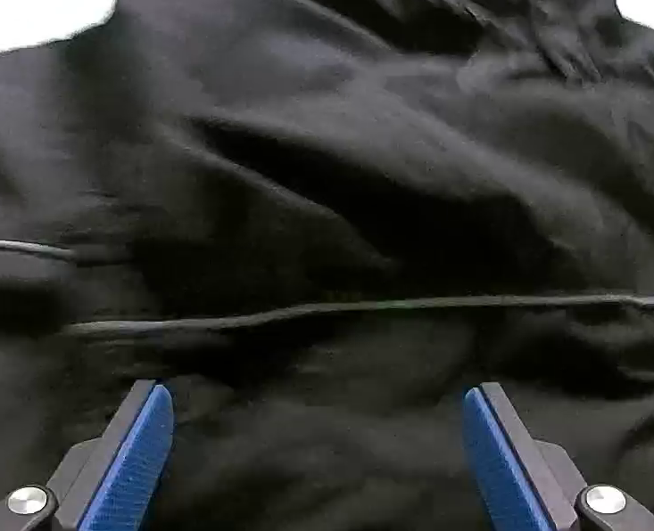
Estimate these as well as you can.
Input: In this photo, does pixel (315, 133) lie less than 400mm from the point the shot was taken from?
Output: Yep
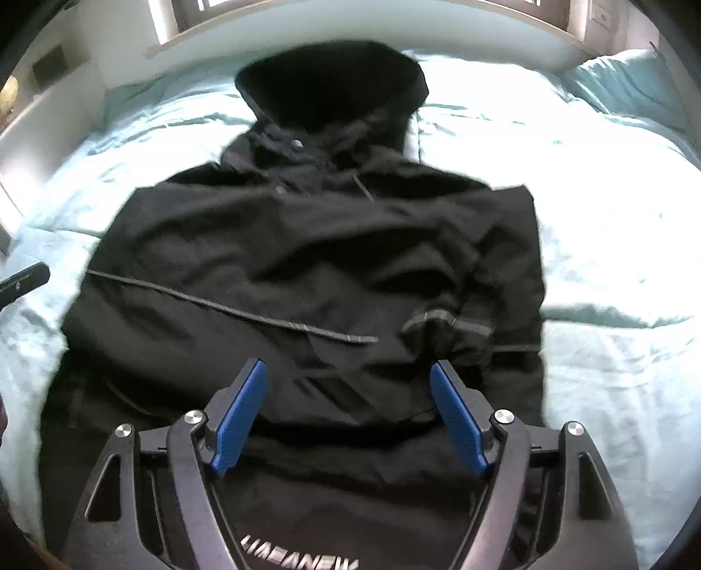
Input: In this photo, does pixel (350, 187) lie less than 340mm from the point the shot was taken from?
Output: Yep
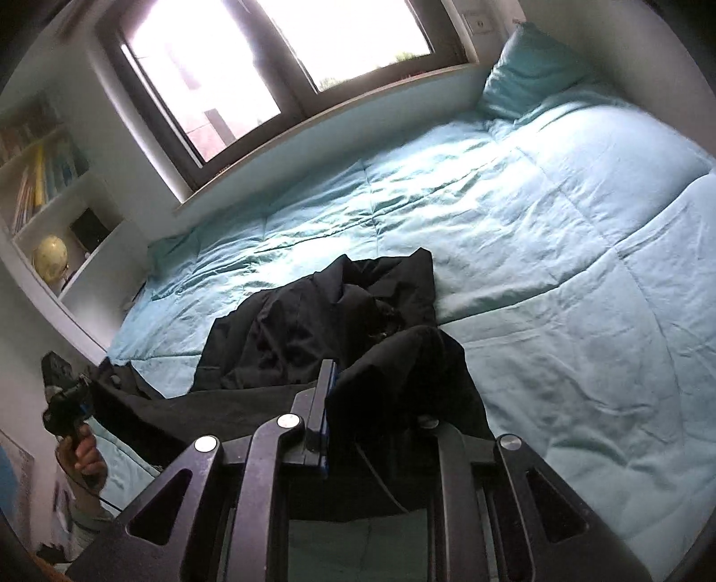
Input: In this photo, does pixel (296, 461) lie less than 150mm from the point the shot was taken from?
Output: Yep
